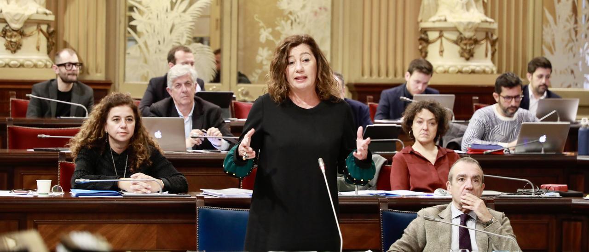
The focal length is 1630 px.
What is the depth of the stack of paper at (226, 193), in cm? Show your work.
Opposite edges: (201, 192), (252, 193)
Actual span: about 22.2 cm
Span in the image = sqrt((252 - 201)^2 + (193 - 192)^2) = 51 px
Depth = focal length * actual span / span in the image = 1630 * 22.2 / 51 = 709.5 cm
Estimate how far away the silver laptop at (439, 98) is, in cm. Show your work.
Opposite edges: (413, 95), (454, 104)
Actual span: about 35.8 cm
Span in the image = sqrt((454 - 413)^2 + (104 - 95)^2) = 42 px
Depth = focal length * actual span / span in the image = 1630 * 35.8 / 42 = 1389.4 cm
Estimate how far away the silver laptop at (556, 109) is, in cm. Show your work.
Opposite edges: (537, 108), (577, 110)
Actual span: about 35.2 cm
Span in the image = sqrt((577 - 537)^2 + (110 - 108)^2) = 40 px
Depth = focal length * actual span / span in the image = 1630 * 35.2 / 40 = 1434.4 cm
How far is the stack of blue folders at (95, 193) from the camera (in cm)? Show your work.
Opposite edges: (70, 192), (121, 195)
Actual span: about 22.3 cm
Span in the image = sqrt((121 - 70)^2 + (195 - 192)^2) = 51 px
Depth = focal length * actual span / span in the image = 1630 * 22.3 / 51 = 712.7 cm
